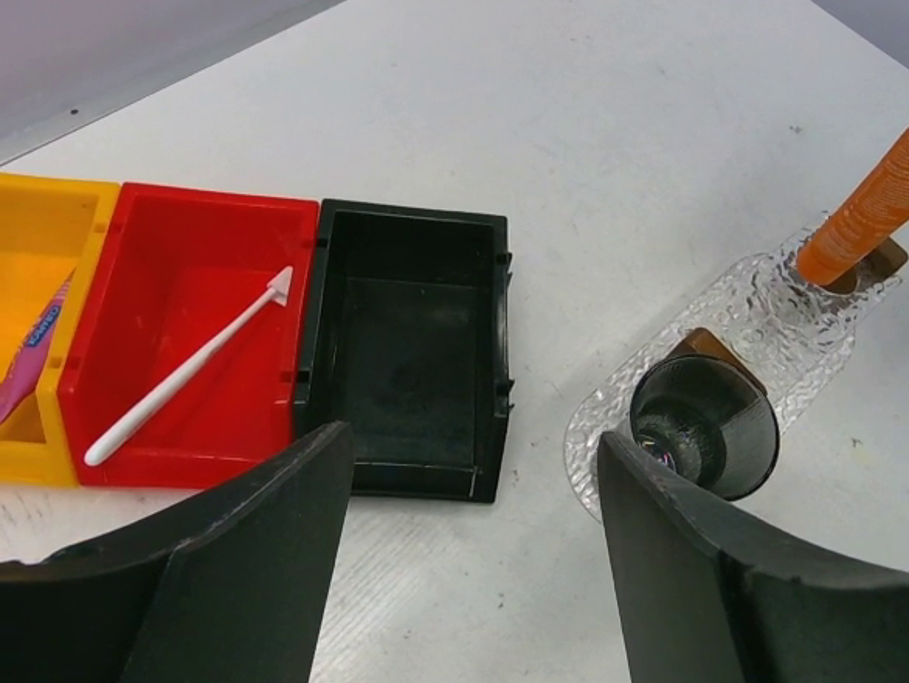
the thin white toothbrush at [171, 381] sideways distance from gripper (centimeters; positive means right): -18.9
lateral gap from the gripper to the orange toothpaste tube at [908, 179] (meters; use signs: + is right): +0.208
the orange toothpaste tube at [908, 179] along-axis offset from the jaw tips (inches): 7.3
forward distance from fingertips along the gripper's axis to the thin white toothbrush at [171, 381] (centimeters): 14.0
